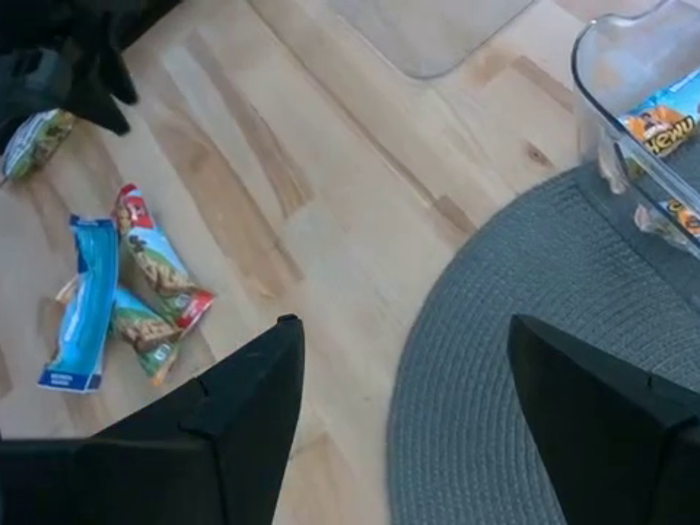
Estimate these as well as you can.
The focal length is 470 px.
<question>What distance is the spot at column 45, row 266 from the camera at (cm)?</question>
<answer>42.7</answer>
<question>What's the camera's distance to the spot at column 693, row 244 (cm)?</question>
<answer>21.0</answer>
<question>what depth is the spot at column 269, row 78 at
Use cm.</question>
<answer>40.6</answer>
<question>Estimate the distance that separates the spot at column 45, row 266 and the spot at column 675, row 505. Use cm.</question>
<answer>48.2</answer>
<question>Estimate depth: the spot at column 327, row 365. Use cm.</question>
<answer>31.4</answer>
